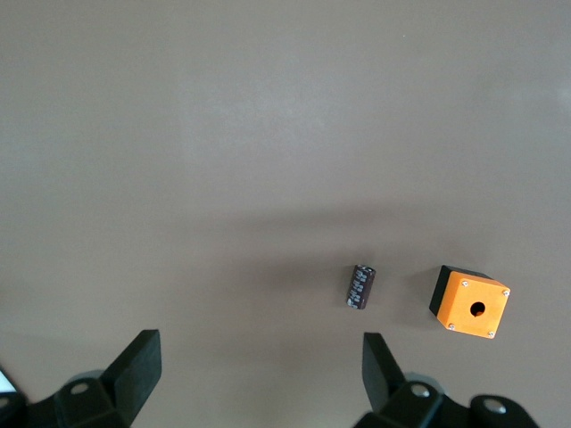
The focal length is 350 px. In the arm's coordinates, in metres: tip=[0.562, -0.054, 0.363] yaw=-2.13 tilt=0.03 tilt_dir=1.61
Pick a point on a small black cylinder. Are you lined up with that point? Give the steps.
Small black cylinder: at (363, 274)
Where the gripper would land: (284, 223)
Gap right in the image ≈ 0.118 m
Gap up in the image ≈ -0.074 m
Image right, in the arm's axes = (cos(yaw), sin(yaw)) = (cos(-2.13), sin(-2.13)) = (-0.531, -0.848)
Image up, in the arm's axes = (-sin(yaw), cos(yaw)) = (0.848, -0.531)
Move = gap right * image right + gap up * image up = 0.118 * (-0.531, -0.848) + (-0.074) * (0.848, -0.531) = (-0.125, -0.061) m
Target = tip + move = (0.562, -0.054) + (-0.125, -0.061) = (0.437, -0.115) m
Length of the move = sqrt((-0.125)^2 + (-0.061)^2) = 0.139 m
Lined up (within 0.02 m)? 0.139 >= 0.02, so no
